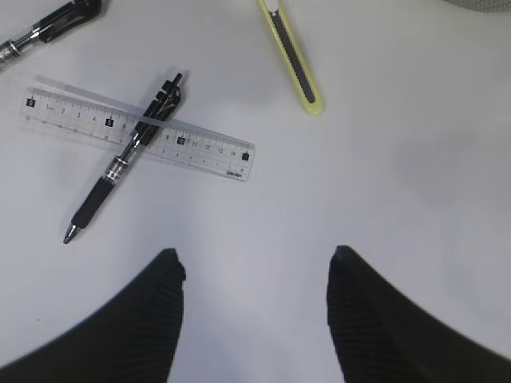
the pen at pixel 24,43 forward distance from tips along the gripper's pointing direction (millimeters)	189
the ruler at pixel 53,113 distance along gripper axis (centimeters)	16.4
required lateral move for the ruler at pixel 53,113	left
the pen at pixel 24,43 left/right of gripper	left
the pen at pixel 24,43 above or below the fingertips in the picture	above
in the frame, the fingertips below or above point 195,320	above
